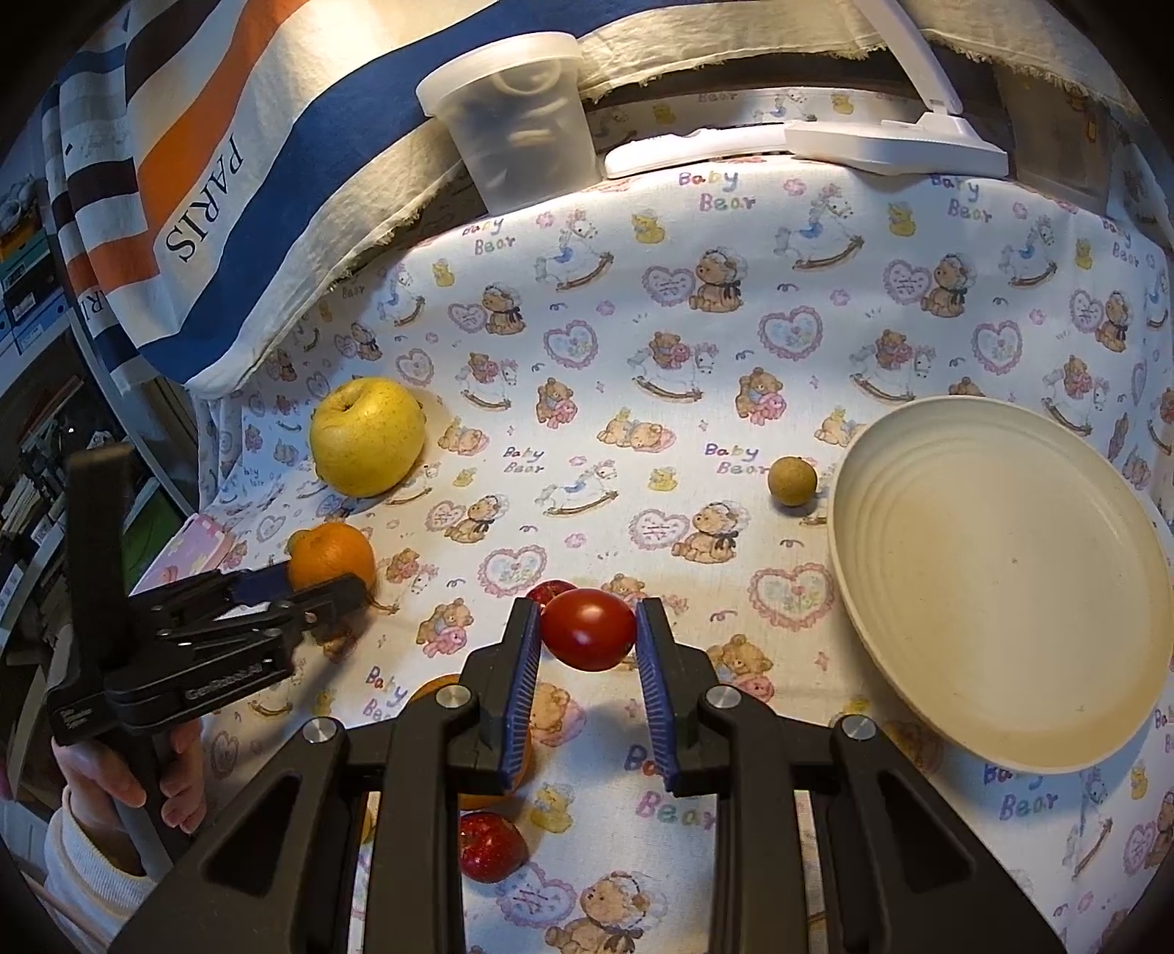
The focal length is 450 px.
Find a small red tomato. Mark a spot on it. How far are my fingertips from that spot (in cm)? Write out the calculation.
Where the fingertips would meet: at (591, 619), depth ≈ 12.9 cm
Small red tomato: at (588, 627), depth ≈ 11.3 cm
Forward = object depth - fingertip depth = 11.3 - 12.9 = -1.6 cm
Right of the fingertips ≈ -0.1 cm
Down from the fingertips ≈ -0.2 cm
Total distance = √(forward² + right² + down²) = √((-1.6)² + (-0.1)² + (-0.2)²) = 1.6 cm
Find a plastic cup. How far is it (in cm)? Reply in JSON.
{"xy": [536, 117], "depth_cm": 18.6}
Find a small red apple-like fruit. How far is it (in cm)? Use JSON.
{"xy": [491, 846], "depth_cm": 10.8}
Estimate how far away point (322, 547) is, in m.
0.21
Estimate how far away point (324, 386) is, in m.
0.36
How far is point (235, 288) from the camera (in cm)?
25.6
